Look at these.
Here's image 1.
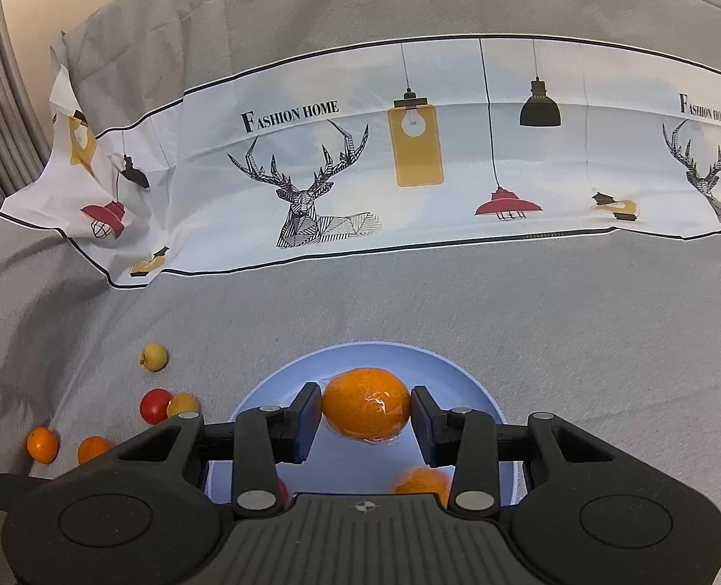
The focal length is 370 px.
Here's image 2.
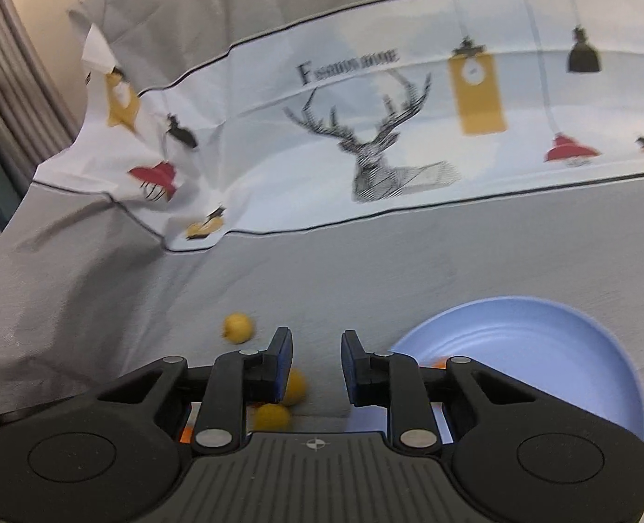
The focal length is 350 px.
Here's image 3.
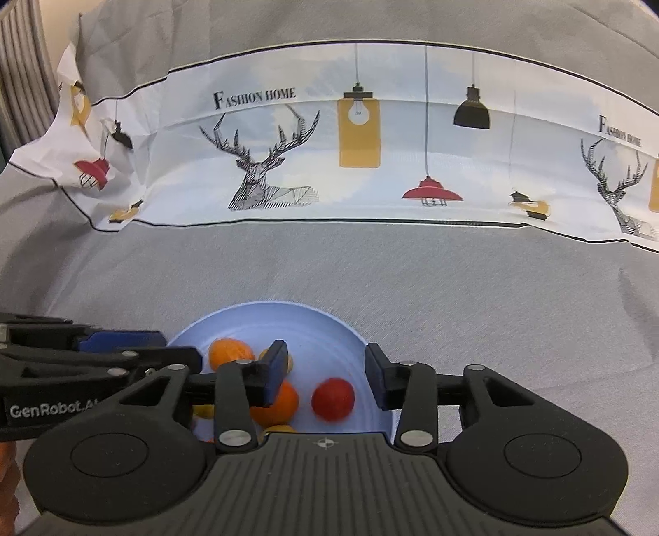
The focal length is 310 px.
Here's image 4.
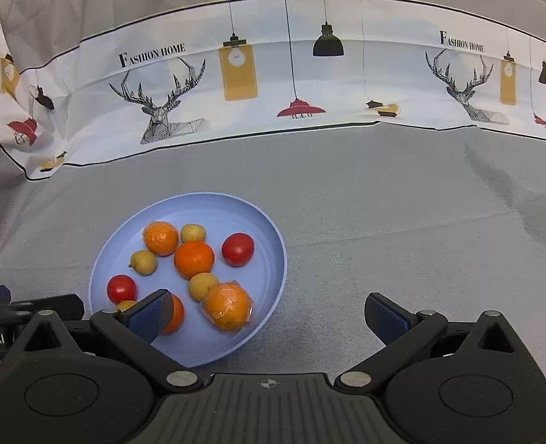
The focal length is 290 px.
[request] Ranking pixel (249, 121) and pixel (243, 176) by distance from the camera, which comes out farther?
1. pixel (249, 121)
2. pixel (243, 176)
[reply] 1
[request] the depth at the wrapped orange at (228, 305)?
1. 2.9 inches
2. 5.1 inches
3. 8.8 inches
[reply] 3
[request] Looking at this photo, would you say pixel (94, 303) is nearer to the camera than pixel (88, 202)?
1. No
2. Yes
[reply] 2
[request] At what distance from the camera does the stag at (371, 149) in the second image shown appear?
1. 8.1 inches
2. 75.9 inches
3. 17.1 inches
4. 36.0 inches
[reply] 3
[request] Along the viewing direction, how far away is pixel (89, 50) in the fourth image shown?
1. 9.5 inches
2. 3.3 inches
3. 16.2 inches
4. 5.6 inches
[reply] 3
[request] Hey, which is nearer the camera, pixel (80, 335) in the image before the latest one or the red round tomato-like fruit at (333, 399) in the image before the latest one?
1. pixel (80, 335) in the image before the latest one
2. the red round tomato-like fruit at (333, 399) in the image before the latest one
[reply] 1
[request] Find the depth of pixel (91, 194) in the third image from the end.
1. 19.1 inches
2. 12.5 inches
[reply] 2
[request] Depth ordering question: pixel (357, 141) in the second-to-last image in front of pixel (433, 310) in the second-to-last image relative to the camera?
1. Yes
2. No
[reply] 2
